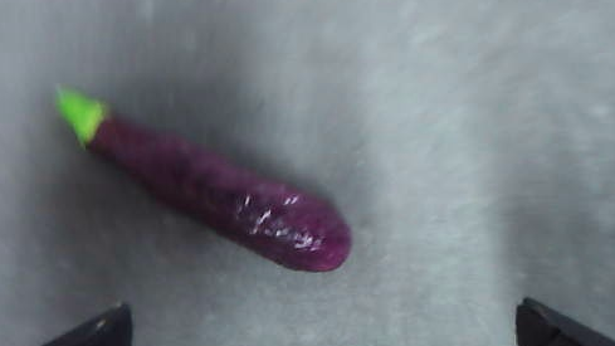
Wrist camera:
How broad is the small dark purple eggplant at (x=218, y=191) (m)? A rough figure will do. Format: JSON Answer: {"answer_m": 0.04}
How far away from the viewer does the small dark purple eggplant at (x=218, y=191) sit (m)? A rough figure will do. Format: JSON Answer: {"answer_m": 0.30}
